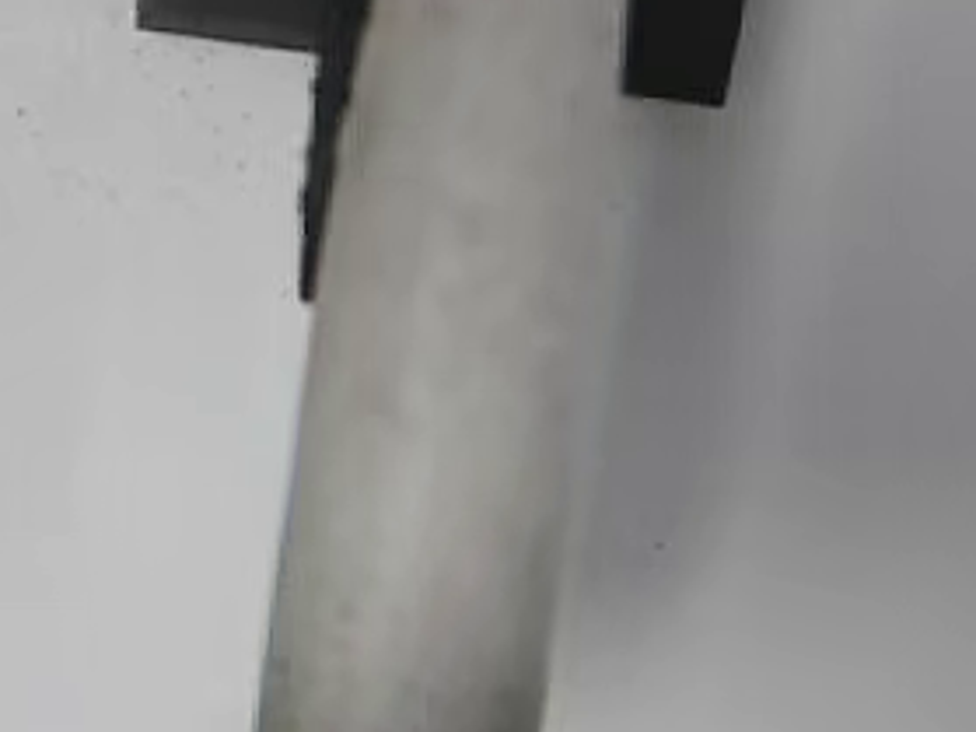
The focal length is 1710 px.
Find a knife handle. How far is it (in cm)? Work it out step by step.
Pixel: (421, 590)
Edges: (282, 552), (558, 599)
Size in the image = sqrt((558 - 282)^2 + (599 - 552)^2) = 280 px
Physical size: about 1.8 cm
Depth = focal length * physical size / size in the image = 1710 * 1.8 / 280 = 11.0 cm
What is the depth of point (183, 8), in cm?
22.2
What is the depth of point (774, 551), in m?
0.259
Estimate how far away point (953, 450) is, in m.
0.252
